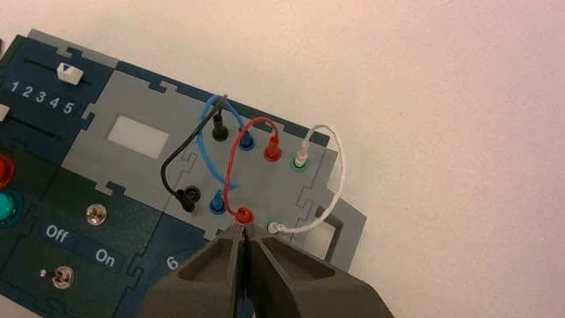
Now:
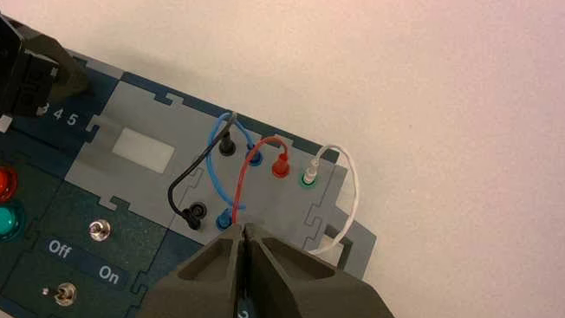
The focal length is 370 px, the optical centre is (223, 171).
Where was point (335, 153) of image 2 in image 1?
[325, 138]
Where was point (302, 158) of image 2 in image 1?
[293, 142]
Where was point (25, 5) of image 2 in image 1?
[21, 0]
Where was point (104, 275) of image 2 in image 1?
[100, 258]
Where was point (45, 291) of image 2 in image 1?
[43, 273]
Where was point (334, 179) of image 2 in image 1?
[324, 162]
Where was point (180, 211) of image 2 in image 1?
[174, 191]
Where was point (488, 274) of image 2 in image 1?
[477, 256]
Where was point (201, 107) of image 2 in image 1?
[194, 94]
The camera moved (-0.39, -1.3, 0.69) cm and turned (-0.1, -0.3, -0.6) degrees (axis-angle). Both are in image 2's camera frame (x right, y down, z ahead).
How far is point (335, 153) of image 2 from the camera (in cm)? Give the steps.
Match in image 1: (325, 138)
Lens distortion: small
With the camera's turn undone = (325, 138) rotated by (0.1, 0.3, 0.6) degrees = (327, 138)
Shift in y = 138 - 153 = -15 px
Pixels from centre = 138 - 171 = -33 px
Depth = (focal length * move down - pixels from centre * move ahead) / shift = (370 * (-1.3) - (-33) * 0.69) / (-15) = (-481 - (-22.77)) / (-15) = -458.23 / (-15) = 30.5 cm
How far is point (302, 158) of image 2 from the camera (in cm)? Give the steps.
Match in image 1: (293, 142)
Lens distortion: small
With the camera's turn undone = (293, 142) rotated by (0.1, 0.3, 0.6) degrees = (295, 142)
Shift in y = 142 - 158 = -16 px
Pixels from centre = 142 - 171 = -29 px
Depth = (focal length * move down - pixels from centre * move ahead) / shift = (370 * (-1.3) - (-29) * 0.69) / (-16) = (-481 - (-20.01)) / (-16) = -460.99 / (-16) = 28.8 cm
